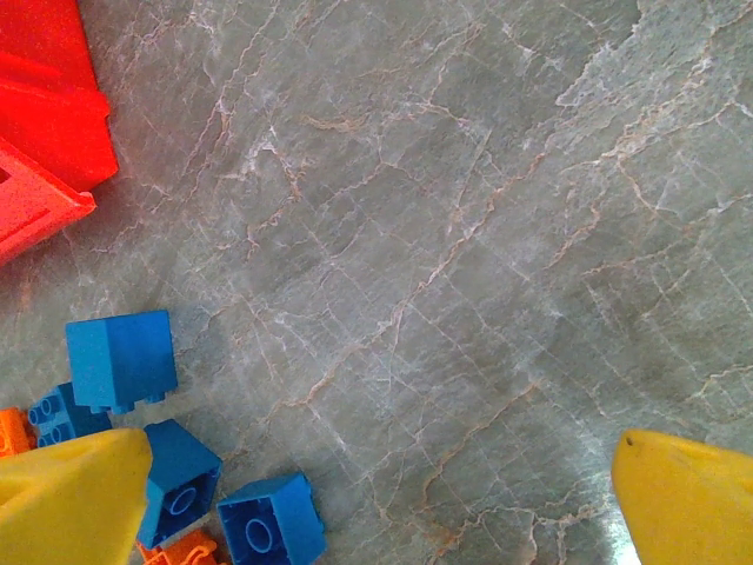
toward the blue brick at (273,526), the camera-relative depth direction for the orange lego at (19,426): closer
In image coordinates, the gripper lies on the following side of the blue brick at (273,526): right.
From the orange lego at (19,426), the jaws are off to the right as seen in the photo.
